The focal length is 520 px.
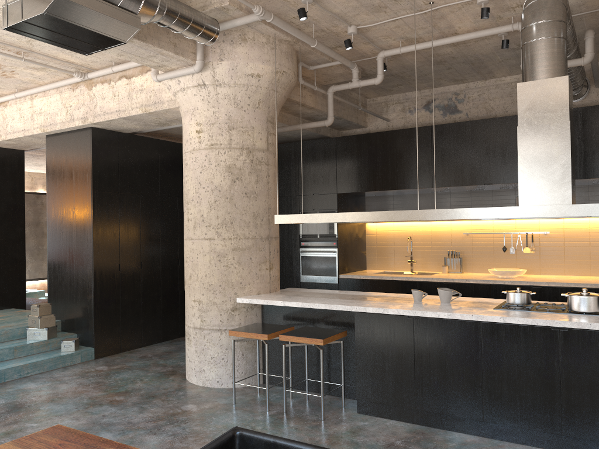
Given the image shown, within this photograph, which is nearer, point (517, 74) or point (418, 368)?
point (418, 368)

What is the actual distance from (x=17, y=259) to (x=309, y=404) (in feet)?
19.6

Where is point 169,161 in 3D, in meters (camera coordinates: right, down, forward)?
(-1.97, -0.97, 7.89)

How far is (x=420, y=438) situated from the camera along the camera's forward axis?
13.2 feet

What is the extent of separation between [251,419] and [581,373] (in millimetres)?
2620

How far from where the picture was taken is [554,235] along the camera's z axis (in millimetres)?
7141

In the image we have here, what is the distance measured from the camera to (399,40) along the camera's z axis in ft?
19.6

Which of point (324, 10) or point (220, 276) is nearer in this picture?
point (324, 10)

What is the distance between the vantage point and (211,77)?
17.4 feet

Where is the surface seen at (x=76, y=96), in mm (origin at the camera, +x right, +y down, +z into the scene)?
(-2874, -1646, 6681)

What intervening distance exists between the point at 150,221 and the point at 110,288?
3.74ft

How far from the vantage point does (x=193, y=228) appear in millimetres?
5554

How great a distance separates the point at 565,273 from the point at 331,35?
448 cm

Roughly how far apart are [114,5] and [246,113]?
2036 mm

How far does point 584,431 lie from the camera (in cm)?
365

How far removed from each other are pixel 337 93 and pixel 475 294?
3.49 m

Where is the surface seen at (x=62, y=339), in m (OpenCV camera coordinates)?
(-3.06, 1.48, 6.70)

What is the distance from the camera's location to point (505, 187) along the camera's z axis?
7139 mm

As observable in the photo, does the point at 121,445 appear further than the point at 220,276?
No

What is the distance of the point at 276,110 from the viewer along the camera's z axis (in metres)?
5.84

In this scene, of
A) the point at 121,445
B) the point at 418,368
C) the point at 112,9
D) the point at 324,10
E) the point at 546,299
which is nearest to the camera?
the point at 121,445

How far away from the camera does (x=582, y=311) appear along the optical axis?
3.95 meters

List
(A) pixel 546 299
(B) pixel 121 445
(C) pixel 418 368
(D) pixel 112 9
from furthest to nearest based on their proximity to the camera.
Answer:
(A) pixel 546 299, (C) pixel 418 368, (D) pixel 112 9, (B) pixel 121 445
